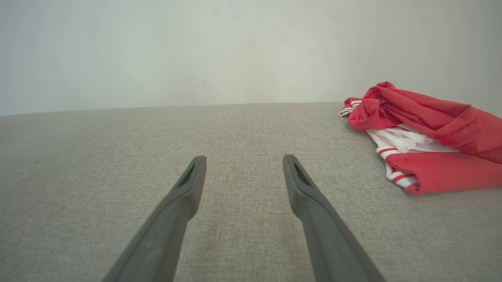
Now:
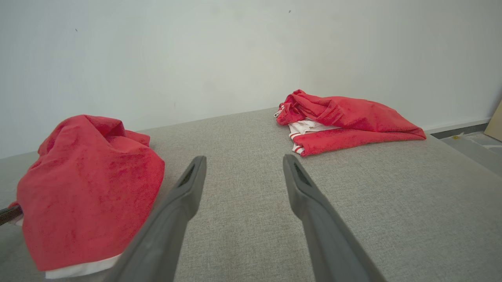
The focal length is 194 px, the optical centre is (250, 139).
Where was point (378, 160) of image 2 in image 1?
out of view
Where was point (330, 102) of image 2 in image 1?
[464, 110]
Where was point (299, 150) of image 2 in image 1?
[403, 181]
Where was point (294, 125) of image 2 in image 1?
[382, 135]
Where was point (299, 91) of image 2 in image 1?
[386, 83]
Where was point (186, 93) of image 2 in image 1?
[220, 68]
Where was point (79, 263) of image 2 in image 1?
out of view
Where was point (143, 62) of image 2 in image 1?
[174, 24]
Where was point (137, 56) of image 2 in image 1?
[168, 15]
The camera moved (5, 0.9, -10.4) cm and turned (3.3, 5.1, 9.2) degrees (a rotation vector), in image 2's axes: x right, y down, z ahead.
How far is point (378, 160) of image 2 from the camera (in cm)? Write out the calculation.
In image 1: out of view, so can't triangulate
Depth ≈ 25.2 cm
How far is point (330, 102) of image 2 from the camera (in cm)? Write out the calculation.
In image 1: (464, 110)
Lens distortion: too large to triangulate
Depth ≈ 27.9 cm
